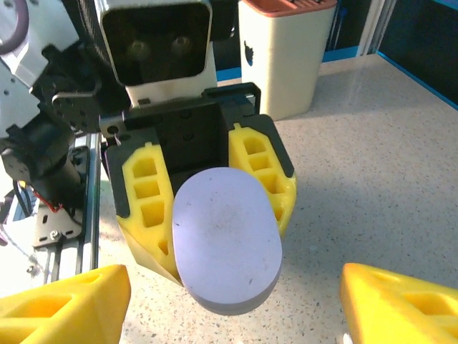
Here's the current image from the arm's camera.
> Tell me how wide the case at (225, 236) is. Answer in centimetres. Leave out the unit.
3.9
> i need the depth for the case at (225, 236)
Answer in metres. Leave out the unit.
0.102
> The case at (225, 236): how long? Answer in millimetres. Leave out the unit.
58
